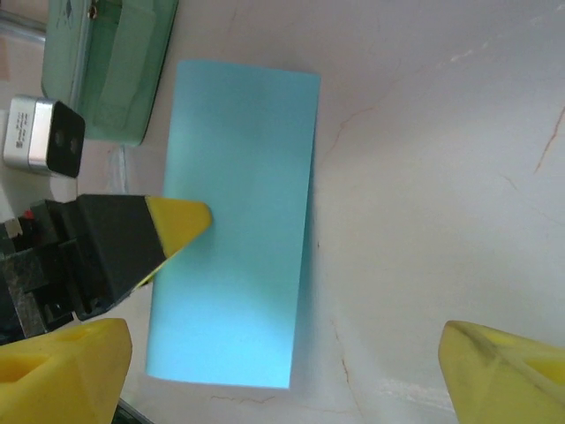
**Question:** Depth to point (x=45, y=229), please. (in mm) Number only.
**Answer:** 180

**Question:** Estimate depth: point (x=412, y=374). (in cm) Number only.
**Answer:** 17.5

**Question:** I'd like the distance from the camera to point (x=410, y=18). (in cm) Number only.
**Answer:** 17.6

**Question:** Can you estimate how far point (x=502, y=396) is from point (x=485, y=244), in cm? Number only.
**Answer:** 9.5

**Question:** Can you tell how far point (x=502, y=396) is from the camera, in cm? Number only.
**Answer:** 6.9

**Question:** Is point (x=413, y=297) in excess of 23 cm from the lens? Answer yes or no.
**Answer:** no

